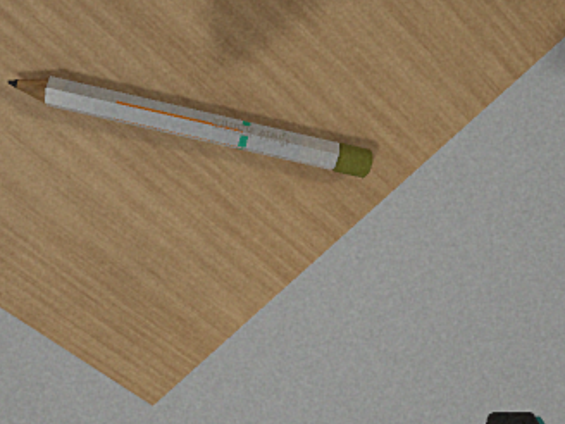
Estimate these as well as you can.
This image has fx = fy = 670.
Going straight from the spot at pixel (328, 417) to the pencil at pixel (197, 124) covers 16.1 centimetres.
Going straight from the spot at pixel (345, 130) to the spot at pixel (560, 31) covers 8.0 centimetres.
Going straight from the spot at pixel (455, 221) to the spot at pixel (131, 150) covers 13.1 centimetres.
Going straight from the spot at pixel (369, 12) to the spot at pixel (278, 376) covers 16.2 centimetres.
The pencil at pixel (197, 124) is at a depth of 24.0 centimetres.
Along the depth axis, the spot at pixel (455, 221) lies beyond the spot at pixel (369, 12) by 3.9 centimetres.
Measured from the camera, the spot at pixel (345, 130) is 25.6 centimetres away.
